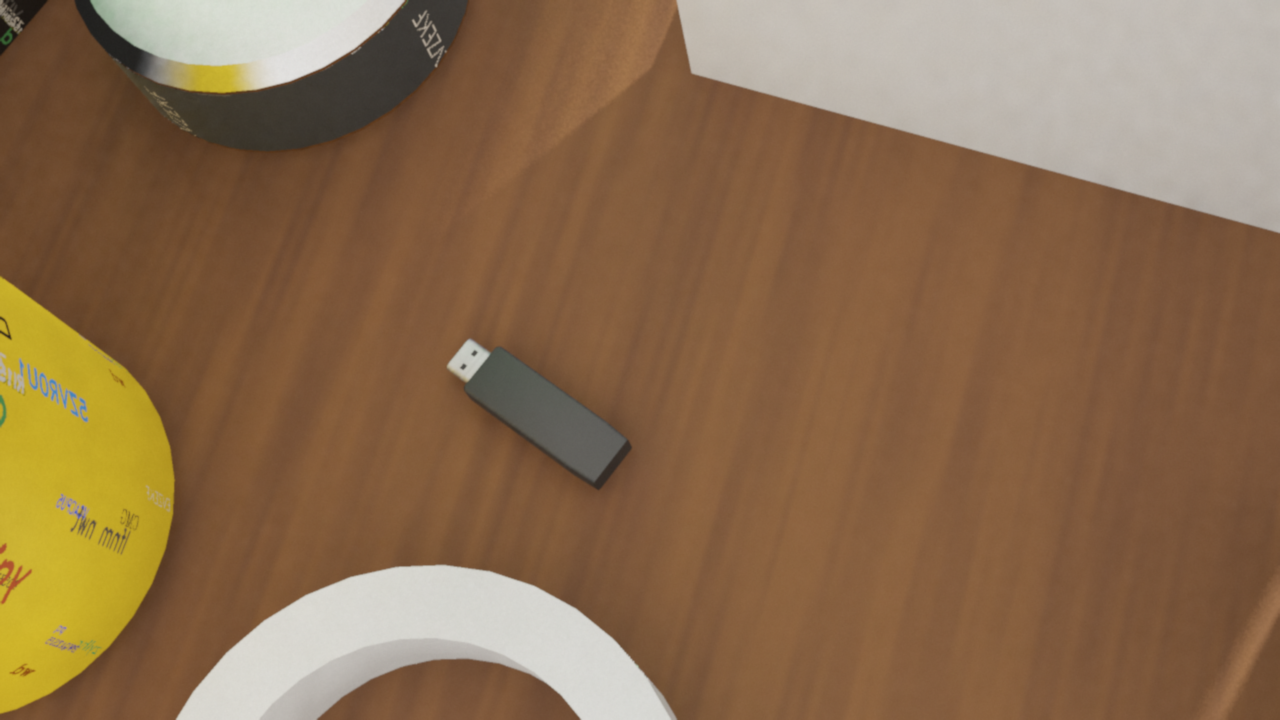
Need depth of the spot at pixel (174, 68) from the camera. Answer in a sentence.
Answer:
It's roughly 316 mm from the lens.
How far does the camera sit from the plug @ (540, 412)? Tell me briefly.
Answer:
307 mm, roughly.
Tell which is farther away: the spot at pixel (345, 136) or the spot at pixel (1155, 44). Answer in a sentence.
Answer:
The more distant is the spot at pixel (345, 136).
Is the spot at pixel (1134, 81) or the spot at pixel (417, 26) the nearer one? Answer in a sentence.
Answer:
Pretty sure it's the spot at pixel (1134, 81).
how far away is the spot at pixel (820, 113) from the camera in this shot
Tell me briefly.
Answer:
Looks like 329 mm.
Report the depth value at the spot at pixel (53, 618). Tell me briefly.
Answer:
281 mm from the camera.
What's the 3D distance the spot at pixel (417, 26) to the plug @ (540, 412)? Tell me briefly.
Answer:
Around 89 mm.
